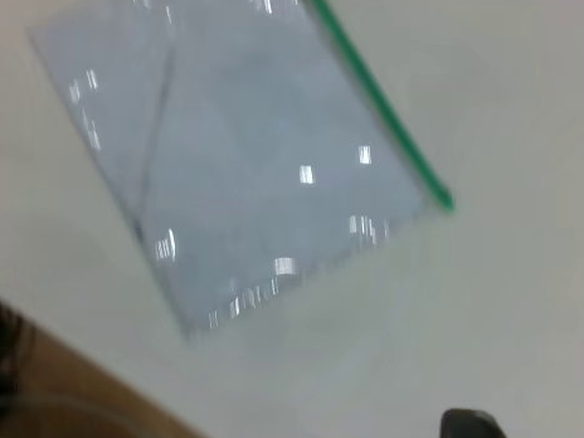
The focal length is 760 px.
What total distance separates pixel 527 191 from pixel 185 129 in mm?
280

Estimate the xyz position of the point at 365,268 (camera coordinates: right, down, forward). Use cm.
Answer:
(5.8, 3.9, 59.9)

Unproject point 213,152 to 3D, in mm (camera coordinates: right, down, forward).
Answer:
(-64, -54, 630)

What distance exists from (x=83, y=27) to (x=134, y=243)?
0.655ft

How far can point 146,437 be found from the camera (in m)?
1.381

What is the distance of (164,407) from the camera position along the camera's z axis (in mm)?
577

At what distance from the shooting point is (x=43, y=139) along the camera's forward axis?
64.7 centimetres

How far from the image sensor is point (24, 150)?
0.645 m

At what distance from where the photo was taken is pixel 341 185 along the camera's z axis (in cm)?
61.6

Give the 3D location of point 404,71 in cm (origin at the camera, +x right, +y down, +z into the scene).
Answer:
(9.3, -12.2, 64.2)

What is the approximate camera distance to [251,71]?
64.7cm

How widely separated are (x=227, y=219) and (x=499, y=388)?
245mm

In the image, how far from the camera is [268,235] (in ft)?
1.995

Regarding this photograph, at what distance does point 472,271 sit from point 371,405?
0.130m

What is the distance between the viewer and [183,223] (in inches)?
24.26

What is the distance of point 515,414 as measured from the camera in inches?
22.03

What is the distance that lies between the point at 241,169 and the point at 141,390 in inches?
7.58

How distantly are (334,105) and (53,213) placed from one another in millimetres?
247
